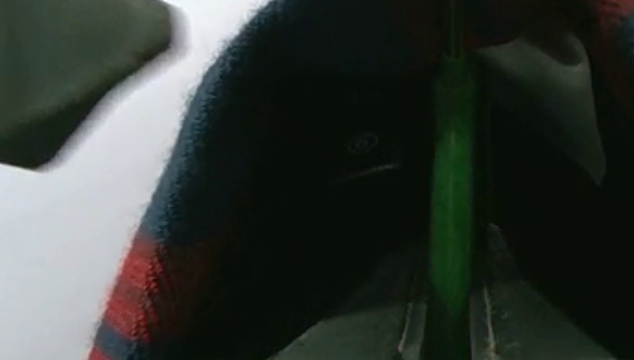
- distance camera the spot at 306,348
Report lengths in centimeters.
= 8.9
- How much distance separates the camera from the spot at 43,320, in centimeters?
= 76.5
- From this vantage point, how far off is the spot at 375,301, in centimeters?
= 10.2
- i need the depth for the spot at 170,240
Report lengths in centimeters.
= 9.7
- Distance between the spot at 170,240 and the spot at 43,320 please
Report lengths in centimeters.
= 71.2
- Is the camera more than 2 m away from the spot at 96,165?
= No
